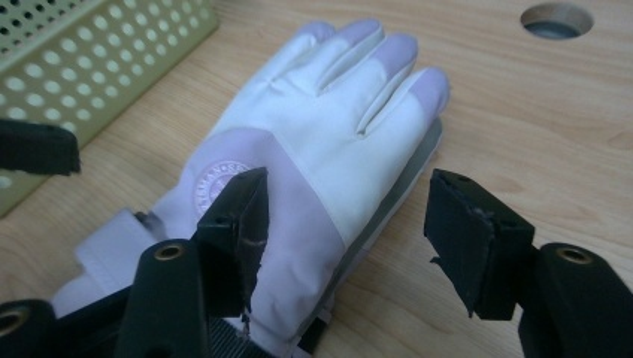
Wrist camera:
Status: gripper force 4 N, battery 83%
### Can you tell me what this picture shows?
A white and lavender glove lies on a wood-grain surface beside a perforated yellowish-green container, with black gripper parts in the foreground.

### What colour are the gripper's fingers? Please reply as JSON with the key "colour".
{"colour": "black"}

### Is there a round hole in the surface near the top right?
Yes, there is a round hole there.

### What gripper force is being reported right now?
4 N

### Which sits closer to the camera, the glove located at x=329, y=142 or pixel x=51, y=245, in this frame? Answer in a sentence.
Of the glove located at x=329, y=142 and pixel x=51, y=245, the one in front from the camera's view is the glove located at x=329, y=142.

